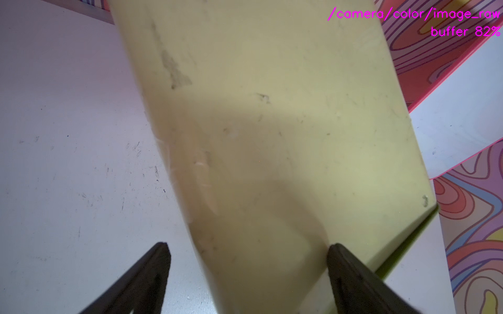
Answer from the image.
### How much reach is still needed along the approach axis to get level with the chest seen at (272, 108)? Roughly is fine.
3 centimeters

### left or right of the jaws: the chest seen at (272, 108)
right

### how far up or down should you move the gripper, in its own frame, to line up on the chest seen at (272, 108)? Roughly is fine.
7 centimeters up

